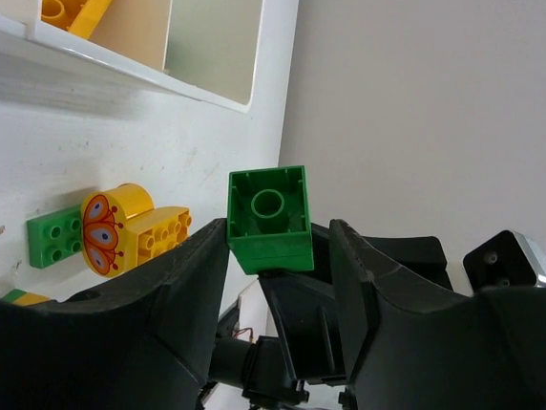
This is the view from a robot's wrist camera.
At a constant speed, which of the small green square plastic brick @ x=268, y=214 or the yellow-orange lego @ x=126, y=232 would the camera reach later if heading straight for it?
the yellow-orange lego

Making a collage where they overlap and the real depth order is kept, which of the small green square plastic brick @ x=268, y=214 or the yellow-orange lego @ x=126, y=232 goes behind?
the yellow-orange lego

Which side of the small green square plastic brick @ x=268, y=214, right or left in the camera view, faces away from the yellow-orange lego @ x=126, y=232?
right

